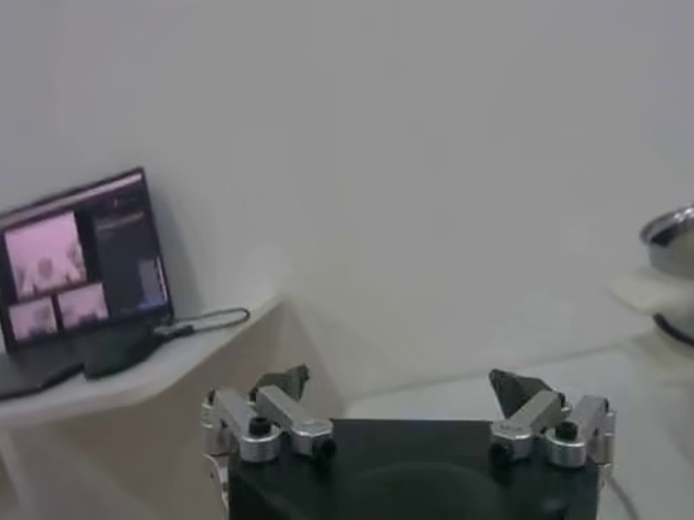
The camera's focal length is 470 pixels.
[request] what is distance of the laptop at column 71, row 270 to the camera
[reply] Roughly 842 millimetres.
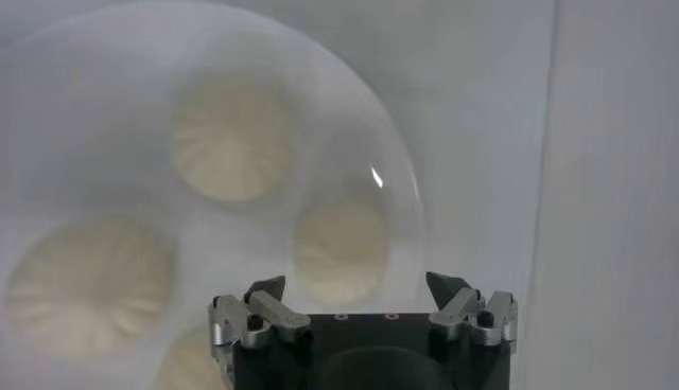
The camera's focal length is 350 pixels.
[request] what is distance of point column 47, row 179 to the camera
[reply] Roughly 205 millimetres.
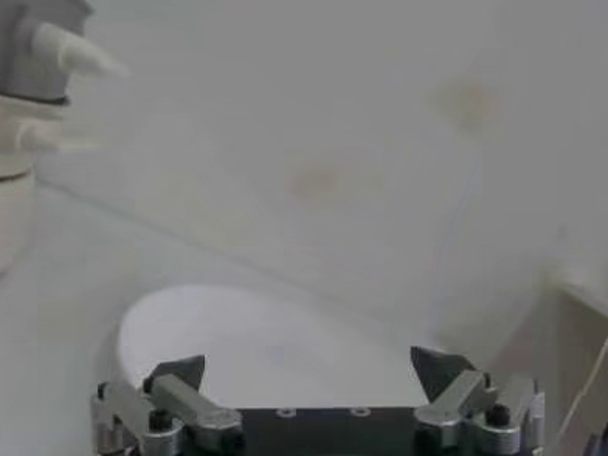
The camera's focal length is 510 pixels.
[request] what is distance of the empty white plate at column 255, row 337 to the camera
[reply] Roughly 477 millimetres.
